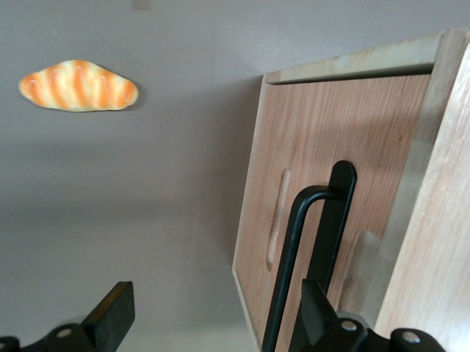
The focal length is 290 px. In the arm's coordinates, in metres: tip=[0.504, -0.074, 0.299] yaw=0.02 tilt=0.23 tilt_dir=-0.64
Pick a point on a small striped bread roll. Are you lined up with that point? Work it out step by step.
Small striped bread roll: at (74, 84)
Going straight down, the gripper lands at: (192, 157)
Gap right in the image ≈ -0.141 m
Gap up in the image ≈ 0.108 m
Image right, in the arm's axes = (cos(yaw), sin(yaw)) = (cos(0.02), sin(0.02)) = (1.000, 0.020)
Image up, in the arm's axes = (-sin(yaw), cos(yaw)) = (-0.020, 1.000)
Move = gap right × image right + gap up × image up = -0.141 × (1.000, 0.020) + 0.108 × (-0.020, 1.000) = (-0.143, 0.105) m
New position = tip + move = (0.504, -0.074) + (-0.143, 0.105) = (0.361, 0.031) m
Distance to move = √((-0.143)² + 0.105²) = 0.177 m
Lined up (within 0.02 m)? 0.177 ≥ 0.02, so no
